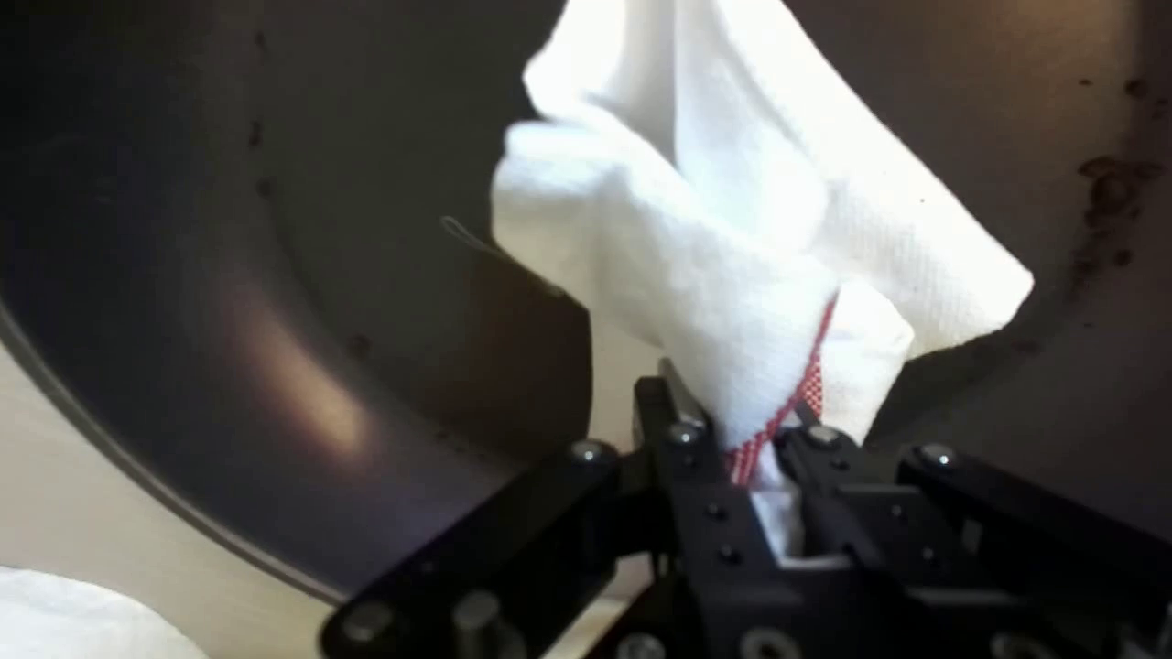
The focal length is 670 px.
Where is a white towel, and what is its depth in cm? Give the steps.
Pixel: (714, 198)
Edges: (624, 329), (865, 107)
Apparent size = sqrt((865 - 624)^2 + (329 - 107)^2) = 328 px
Real size: about 6.9 cm
Depth = focal length * real size / apparent size = 670 * 6.9 / 328 = 14.1 cm
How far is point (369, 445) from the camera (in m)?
0.238
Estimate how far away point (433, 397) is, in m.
0.234
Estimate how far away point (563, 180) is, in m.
0.141
